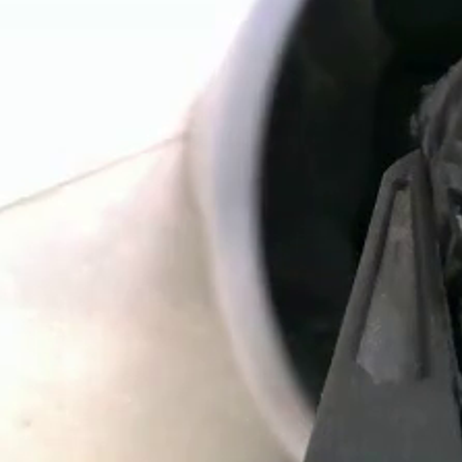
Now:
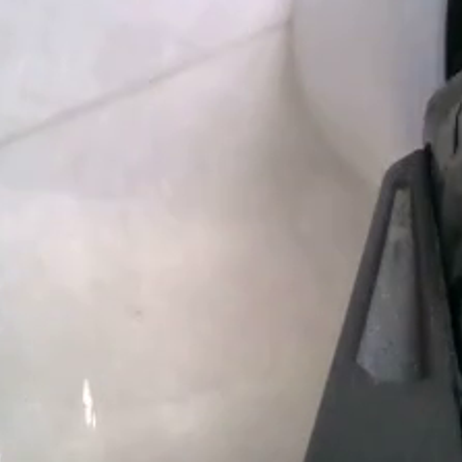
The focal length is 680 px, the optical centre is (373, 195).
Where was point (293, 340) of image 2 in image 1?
[189, 445]
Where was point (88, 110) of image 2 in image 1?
out of view
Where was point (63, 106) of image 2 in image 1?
out of view
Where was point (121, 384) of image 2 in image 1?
out of view
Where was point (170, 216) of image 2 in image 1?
[63, 324]
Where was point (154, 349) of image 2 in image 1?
[43, 460]
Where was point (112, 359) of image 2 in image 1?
out of view
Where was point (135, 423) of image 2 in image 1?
out of view
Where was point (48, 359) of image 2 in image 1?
out of view
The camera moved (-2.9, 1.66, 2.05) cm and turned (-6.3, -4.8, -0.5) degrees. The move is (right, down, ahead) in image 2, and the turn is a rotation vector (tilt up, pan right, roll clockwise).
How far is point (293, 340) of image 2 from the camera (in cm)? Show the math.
Match in image 1: (189, 445)
Lens distortion: small
Corrected for the turn = (189, 445) rotated by (6.3, 4.8, 0.5) degrees = (252, 358)
Disparity in x = 252 − 293 = -41 px
Pixels from centre = 252 − 373 = -121 px
Depth = (focal length × move right − pixels from centre × move ahead) ÷ disparity = (680 × (-2.9) − (-121) × 2.05) ÷ (-41) = (-1972 − (-248.05)) ÷ (-41) = -1723.95 ÷ (-41) = 42.0 cm
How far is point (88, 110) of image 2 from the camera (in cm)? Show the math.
Match in image 1: out of view, so can't triangulate
Depth by eye ≈ 34.6 cm
